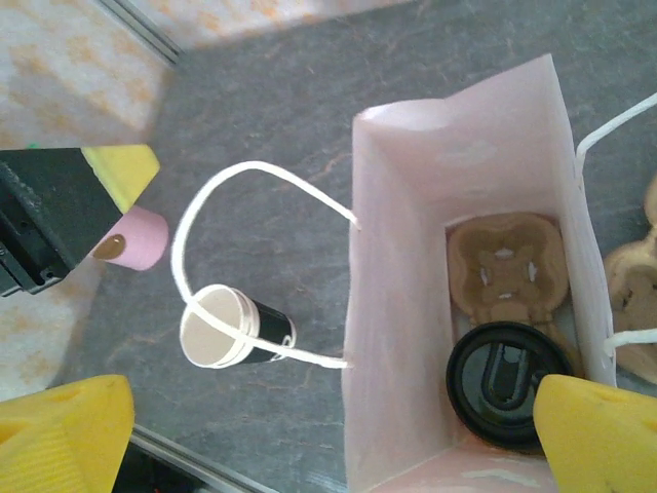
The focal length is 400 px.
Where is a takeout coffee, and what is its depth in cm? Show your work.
Pixel: (510, 385)
Edge pixels: (479, 437), (527, 326)
Apparent span = √((527 - 479)² + (437 - 326)²) = 121 px
Actual span ≈ 8.8 cm
Depth = focal length × actual span / apparent span = 400 × 8.8 / 121 = 29.1 cm
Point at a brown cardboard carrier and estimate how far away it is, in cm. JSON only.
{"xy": [503, 262], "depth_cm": 42.4}
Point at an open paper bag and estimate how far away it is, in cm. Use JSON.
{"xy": [412, 339], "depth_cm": 29.6}
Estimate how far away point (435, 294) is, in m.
0.36
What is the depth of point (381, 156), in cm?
27.5
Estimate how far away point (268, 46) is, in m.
0.73
